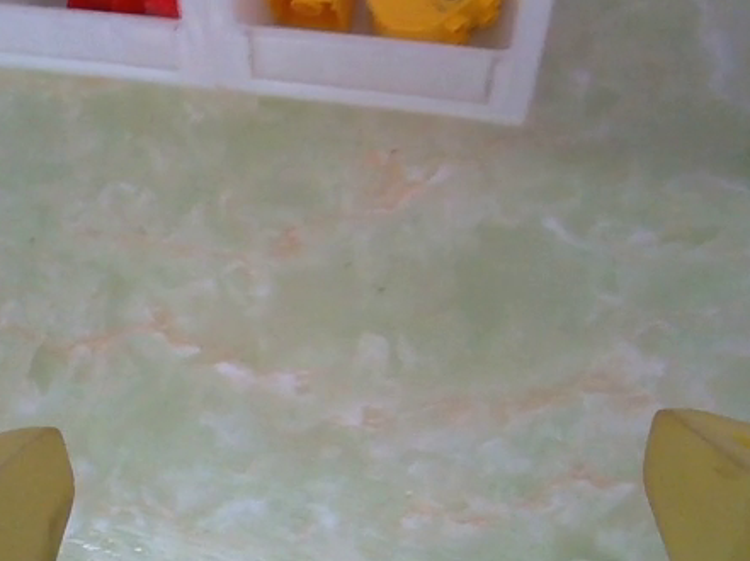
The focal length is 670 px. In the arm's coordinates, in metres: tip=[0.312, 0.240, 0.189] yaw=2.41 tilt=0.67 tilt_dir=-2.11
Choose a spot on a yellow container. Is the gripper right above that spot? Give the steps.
Yellow container: at (371, 63)
Spot straight below the gripper: (423, 378)
Error right in the picture ≈ -0.011 m
Error up in the picture ≈ 0.115 m
Picture right, in the arm's axes = (cos(yaw), sin(yaw)) = (cos(2.41), sin(2.41)) = (-0.744, 0.668)
Picture up, in the arm's axes = (-sin(yaw), cos(yaw)) = (-0.668, -0.744)
Move = error right × picture right + error up × picture up = -0.011 × (-0.744, 0.668) + 0.115 × (-0.668, -0.744) = (-0.069, -0.093) m
Target = tip + move = (0.312, 0.240) + (-0.069, -0.093) = (0.243, 0.147) m
Length of the move = √((-0.069)² + (-0.093)²) = 0.116 m
Lined up (within 0.02 m)? 0.116 ≥ 0.02, so no
